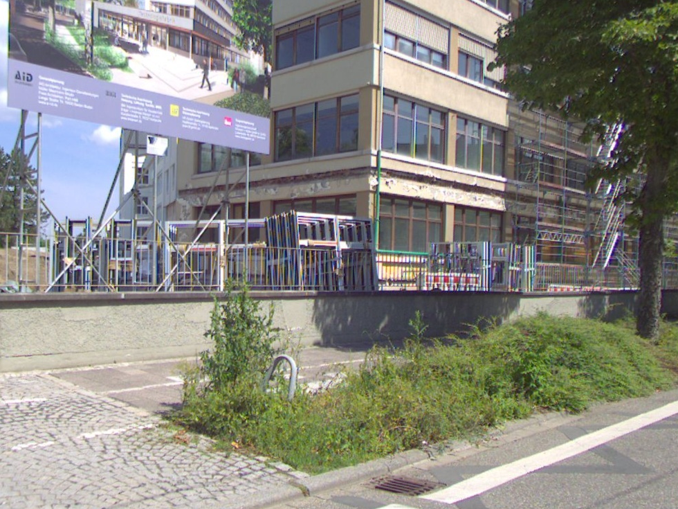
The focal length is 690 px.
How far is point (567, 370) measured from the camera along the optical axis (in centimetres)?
891

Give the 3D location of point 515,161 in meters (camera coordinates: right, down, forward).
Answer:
(8.99, -4.63, 38.51)

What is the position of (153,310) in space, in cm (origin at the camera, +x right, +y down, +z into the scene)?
(-273, 79, 980)

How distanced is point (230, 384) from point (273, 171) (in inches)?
1042

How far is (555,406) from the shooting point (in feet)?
28.2

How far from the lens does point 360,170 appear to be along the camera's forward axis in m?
29.4

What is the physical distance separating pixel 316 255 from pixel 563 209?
32.7m

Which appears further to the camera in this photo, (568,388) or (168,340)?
(168,340)

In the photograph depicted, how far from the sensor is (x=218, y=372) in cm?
663

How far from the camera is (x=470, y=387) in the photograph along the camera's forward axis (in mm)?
8013

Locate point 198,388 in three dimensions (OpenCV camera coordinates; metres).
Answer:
(-1.63, 1.51, 7.83)

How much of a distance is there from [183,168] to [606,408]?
3105 cm

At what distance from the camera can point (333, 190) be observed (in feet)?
98.9

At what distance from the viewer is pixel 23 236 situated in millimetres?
9303

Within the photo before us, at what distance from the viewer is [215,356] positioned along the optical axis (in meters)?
6.55

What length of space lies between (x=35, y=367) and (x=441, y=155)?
90.4 ft

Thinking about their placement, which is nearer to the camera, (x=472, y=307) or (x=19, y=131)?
(x=19, y=131)

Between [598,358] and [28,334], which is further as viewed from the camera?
[598,358]

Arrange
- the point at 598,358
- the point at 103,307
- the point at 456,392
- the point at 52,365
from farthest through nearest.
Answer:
the point at 598,358 → the point at 103,307 → the point at 52,365 → the point at 456,392

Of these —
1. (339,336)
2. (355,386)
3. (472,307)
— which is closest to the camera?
(355,386)

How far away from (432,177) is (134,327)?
2462 cm

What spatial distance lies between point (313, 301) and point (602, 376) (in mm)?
4838

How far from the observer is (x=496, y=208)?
3734cm
